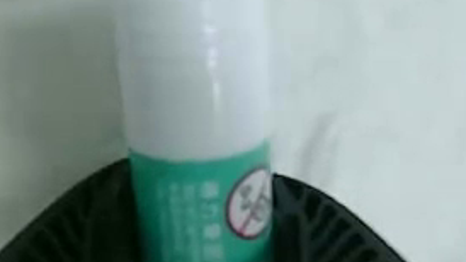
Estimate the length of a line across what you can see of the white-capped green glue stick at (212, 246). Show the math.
Physical span ≈ 2.1 cm
Edges: (143, 250), (270, 244)
Span in the image = √((270 − 143)² + (250 − 244)²) = 127 px
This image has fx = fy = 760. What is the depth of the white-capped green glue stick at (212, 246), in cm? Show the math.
Distance = focal length × physical span / span in the image = 760 × 2.1 / 127 = 12.6 cm
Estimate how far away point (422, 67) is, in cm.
14.6
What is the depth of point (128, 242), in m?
0.125
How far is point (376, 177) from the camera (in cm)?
14.5
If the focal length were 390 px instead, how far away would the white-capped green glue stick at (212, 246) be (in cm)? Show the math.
Distance = focal length × physical span / span in the image = 390 × 2.1 / 127 = 6.4 cm
